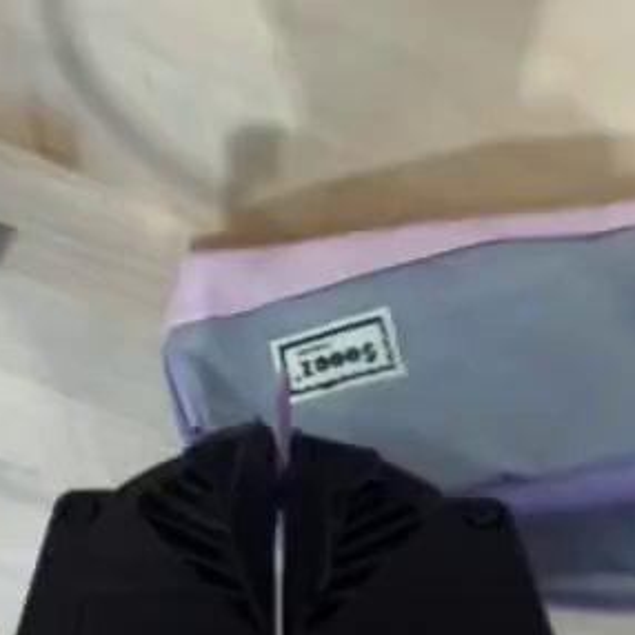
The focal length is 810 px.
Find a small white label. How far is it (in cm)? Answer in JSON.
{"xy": [338, 356], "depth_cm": 24.1}
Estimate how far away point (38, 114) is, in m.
0.26
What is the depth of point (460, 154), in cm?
25.5
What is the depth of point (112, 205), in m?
0.28
